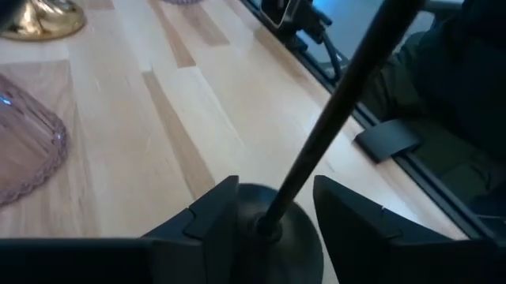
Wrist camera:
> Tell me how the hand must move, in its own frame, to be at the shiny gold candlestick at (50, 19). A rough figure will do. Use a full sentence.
The TCP reaches the shiny gold candlestick at (50, 19) after a tool-frame translation of 17 centimetres to the left, 8 centimetres up and 12 centimetres forward.
